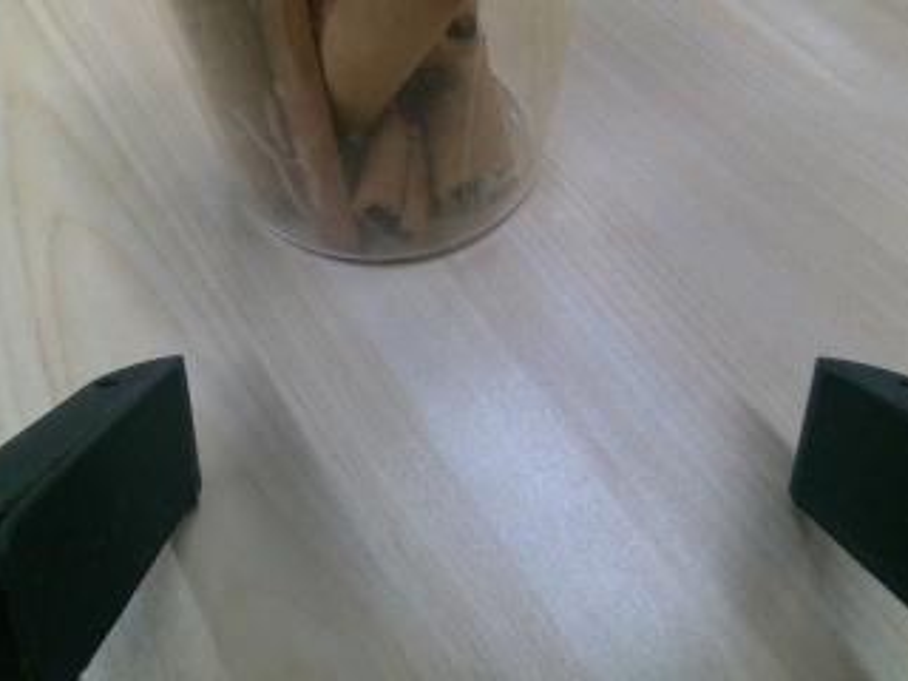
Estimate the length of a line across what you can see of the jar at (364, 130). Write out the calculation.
Physical span ≈ 5.7 cm
Edge pixels: (222, 130), (546, 130)
Span in pixels = 546 - 222 = 324 px
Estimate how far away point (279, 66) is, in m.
0.087
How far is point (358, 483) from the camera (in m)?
0.097
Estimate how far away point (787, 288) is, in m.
0.113
